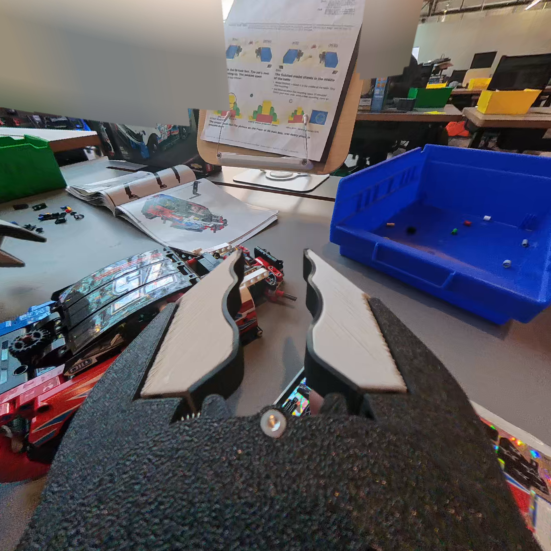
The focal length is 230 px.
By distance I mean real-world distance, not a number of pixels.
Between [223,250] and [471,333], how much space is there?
27.0 centimetres

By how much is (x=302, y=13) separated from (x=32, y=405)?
67.9 cm

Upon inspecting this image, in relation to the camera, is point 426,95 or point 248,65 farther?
point 426,95

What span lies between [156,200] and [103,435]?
456 millimetres

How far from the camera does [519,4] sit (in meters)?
4.00

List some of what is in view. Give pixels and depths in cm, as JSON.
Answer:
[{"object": "lego car", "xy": [125, 304], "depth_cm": 16.6}]

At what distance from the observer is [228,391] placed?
7.4cm

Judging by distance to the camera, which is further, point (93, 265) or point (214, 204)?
point (214, 204)

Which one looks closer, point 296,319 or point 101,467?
point 101,467

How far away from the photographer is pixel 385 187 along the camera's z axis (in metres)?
0.36

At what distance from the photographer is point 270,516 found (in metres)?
0.04

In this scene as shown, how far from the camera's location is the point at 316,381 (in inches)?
2.92

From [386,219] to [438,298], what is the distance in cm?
18.7

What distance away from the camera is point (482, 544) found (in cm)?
3.7

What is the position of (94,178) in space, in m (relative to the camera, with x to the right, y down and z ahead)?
(-0.515, -0.277, 0.657)

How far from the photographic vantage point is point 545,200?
34.2 centimetres

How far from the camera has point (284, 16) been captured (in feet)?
1.47

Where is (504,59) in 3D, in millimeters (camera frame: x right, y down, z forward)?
(2191, -2062, 2211)
